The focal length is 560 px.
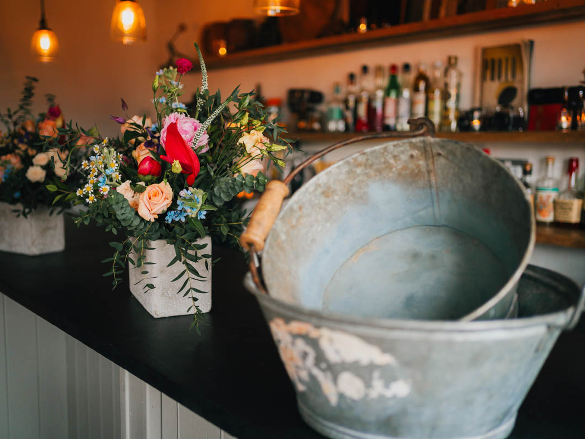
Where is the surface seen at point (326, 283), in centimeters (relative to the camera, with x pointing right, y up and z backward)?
(4, -8, -72)

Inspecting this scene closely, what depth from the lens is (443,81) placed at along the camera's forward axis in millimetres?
2530

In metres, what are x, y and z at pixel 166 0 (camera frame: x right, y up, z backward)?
(-0.96, 1.66, -4.23)

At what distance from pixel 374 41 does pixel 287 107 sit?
2.62 ft

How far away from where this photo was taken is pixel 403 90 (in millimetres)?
2624

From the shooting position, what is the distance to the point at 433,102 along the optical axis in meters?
2.49

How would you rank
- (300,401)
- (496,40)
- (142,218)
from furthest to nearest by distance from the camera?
(496,40)
(142,218)
(300,401)

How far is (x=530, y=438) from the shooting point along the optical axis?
0.60 metres

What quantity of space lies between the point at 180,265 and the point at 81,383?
586 millimetres

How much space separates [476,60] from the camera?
246 cm

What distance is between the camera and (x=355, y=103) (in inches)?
114

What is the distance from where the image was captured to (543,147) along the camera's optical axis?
2.30 m

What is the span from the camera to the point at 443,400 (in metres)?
0.51

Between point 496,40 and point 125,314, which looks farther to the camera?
point 496,40

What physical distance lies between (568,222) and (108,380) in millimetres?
1741

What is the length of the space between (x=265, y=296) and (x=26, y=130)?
1419mm

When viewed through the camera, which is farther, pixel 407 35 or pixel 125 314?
pixel 407 35

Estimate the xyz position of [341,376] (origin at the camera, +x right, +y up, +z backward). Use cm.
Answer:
(5, -15, -52)

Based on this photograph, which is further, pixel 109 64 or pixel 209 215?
pixel 109 64

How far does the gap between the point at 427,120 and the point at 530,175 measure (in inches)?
72.8

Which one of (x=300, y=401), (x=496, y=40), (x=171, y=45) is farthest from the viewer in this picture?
(x=171, y=45)

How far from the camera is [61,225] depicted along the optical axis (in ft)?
5.55

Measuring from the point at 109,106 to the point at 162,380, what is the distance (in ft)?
12.7
